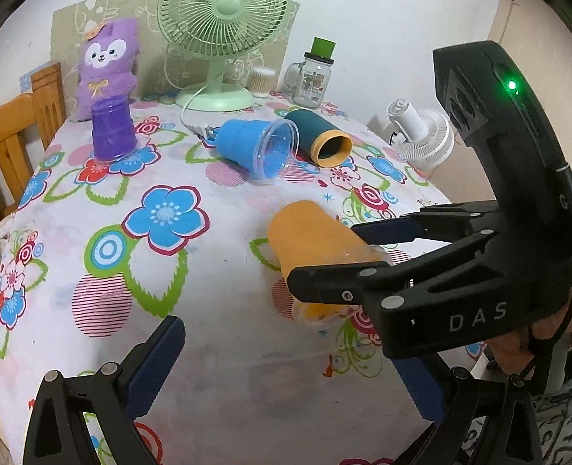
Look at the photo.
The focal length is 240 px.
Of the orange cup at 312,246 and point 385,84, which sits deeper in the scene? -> It's point 385,84.
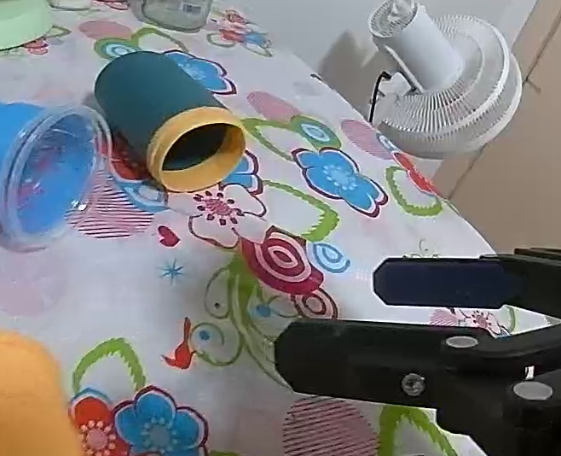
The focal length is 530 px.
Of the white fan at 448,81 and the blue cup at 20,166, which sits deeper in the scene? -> It's the white fan.
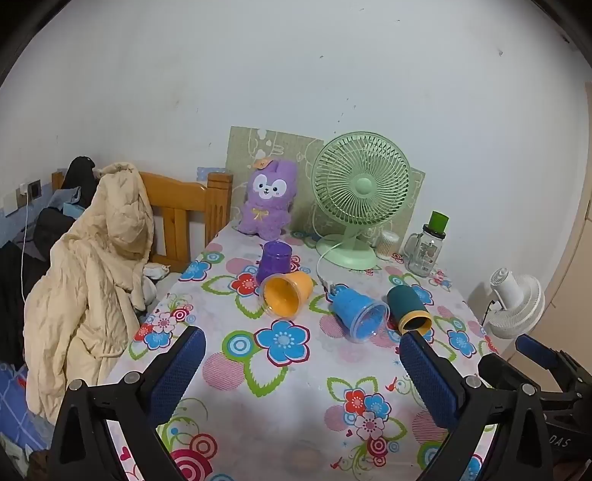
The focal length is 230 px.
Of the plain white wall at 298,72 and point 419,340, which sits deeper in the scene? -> It's the plain white wall at 298,72.
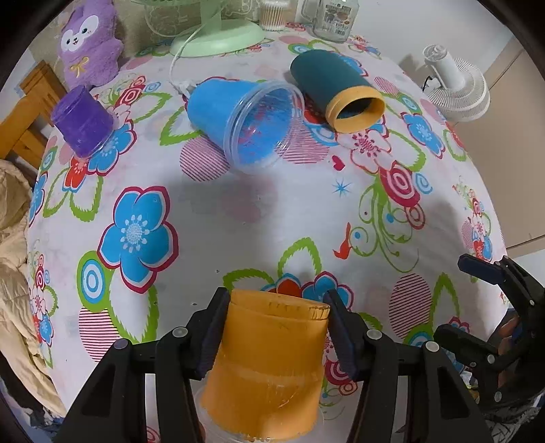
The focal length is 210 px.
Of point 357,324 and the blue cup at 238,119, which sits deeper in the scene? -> It's the blue cup at 238,119.
